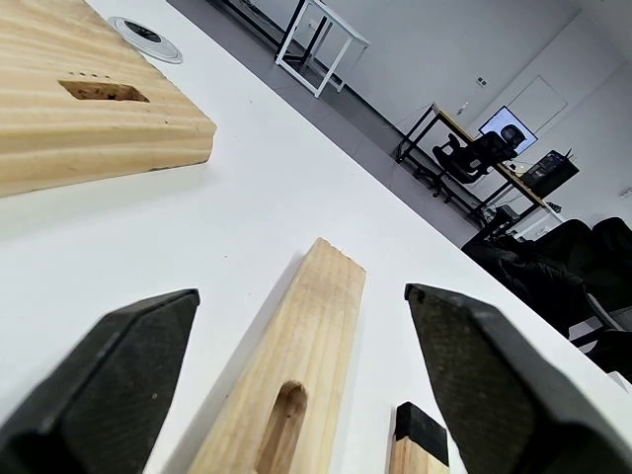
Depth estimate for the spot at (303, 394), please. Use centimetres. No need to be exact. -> 12 centimetres.
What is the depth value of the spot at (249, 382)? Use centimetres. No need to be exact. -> 11 centimetres.
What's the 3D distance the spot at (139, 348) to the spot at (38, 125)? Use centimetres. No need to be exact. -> 11 centimetres.
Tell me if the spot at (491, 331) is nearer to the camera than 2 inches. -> Nope.
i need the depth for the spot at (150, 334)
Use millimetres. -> 72 millimetres.
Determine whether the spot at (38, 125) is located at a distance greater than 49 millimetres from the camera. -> Yep.
